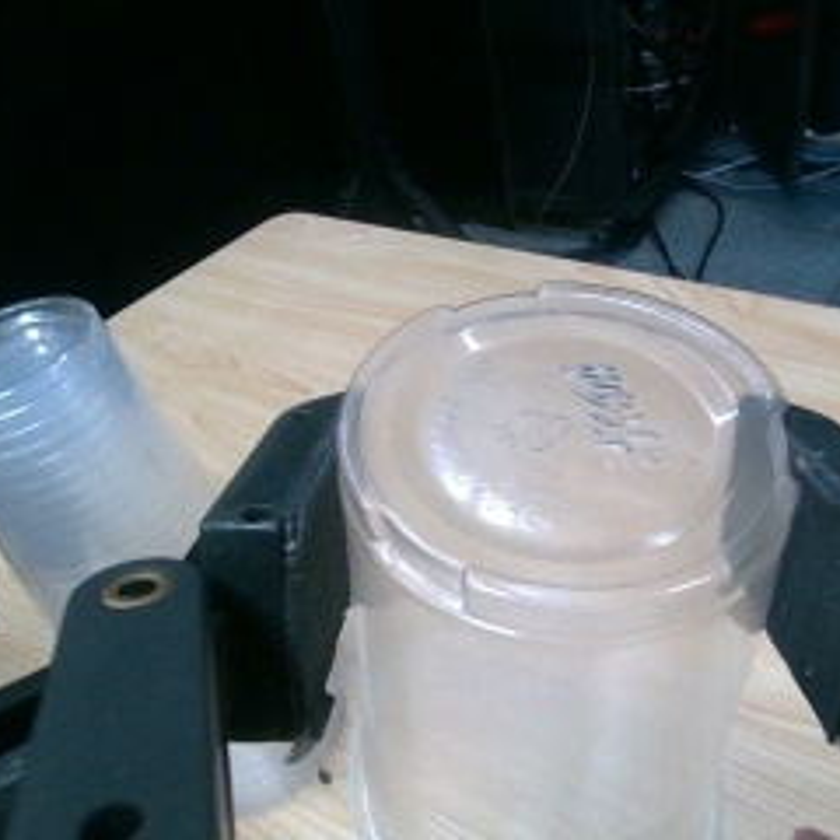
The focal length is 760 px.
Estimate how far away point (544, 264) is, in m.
0.545
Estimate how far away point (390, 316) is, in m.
0.527
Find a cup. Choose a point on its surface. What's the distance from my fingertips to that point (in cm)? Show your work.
Where the fingertips would meet: at (531, 477), depth: about 11.2 cm
Cup: at (568, 484), depth: about 8.5 cm
Ahead = object depth - fingertip depth = 8.5 - 11.2 = -2.7 cm
Right of the fingertips: about 0.2 cm
Down from the fingertips: about -0.1 cm
Straight-line distance = sqrt(ahead^2 + right^2 + down^2) = sqrt((-2.7)^2 + 0.2^2 + (-0.1)^2) = 2.7 cm
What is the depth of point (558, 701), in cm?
8.2
